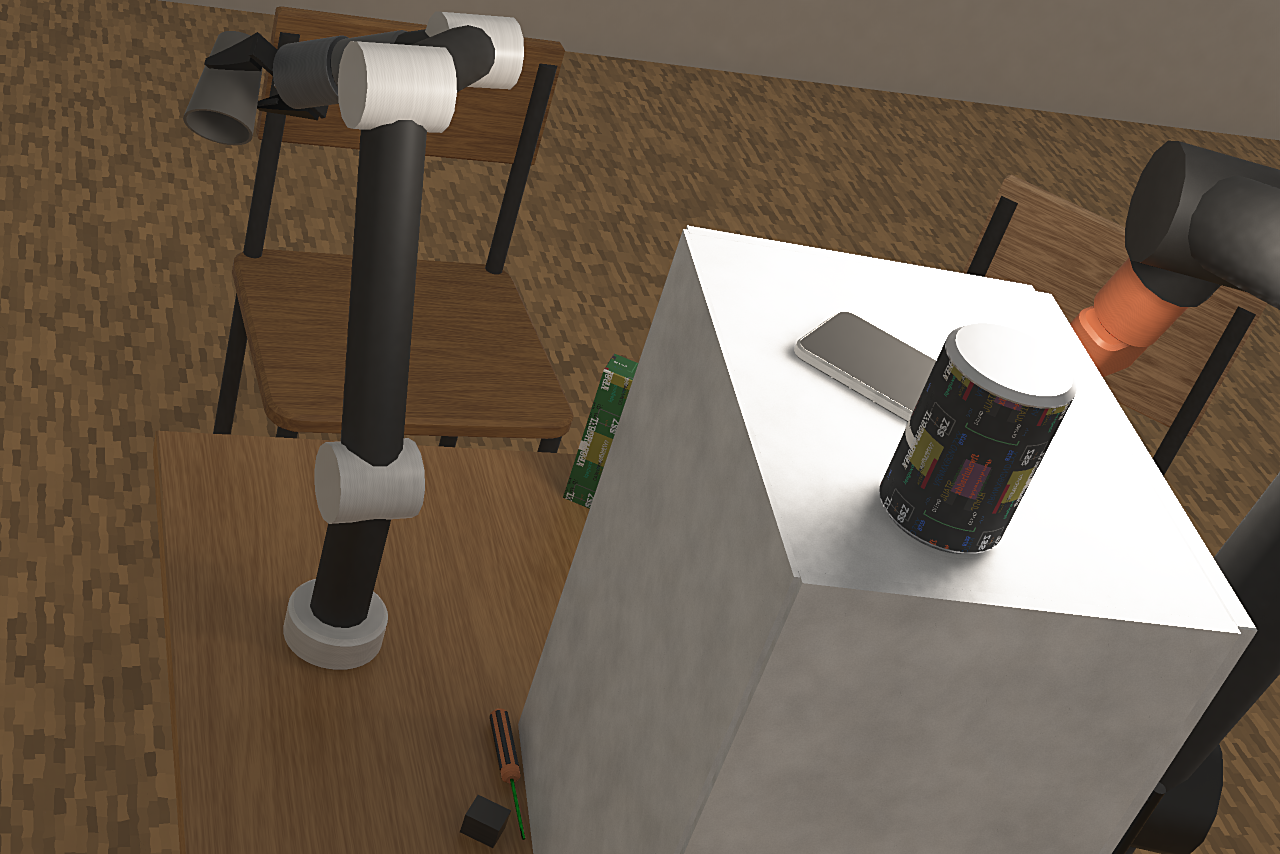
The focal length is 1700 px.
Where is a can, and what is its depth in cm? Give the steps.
Pixel: (976, 437)
Edge pixels: (923, 542), (1027, 334)
Span in pixels = √((1027 − 923)² + (542 − 334)²) = 233 px
Real span ≈ 12.7 cm
Distance from the camera = focal length × real span ÷ span in pixels = 1700 × 12.7 ÷ 233 = 92.7 cm
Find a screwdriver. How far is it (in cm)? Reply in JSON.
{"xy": [506, 754], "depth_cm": 138.0}
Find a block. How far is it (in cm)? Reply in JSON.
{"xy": [485, 821], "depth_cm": 131.2}
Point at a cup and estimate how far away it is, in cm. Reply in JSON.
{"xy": [225, 99], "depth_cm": 160.6}
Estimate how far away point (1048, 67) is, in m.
5.181
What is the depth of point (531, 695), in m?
1.401
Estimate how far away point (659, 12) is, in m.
4.651
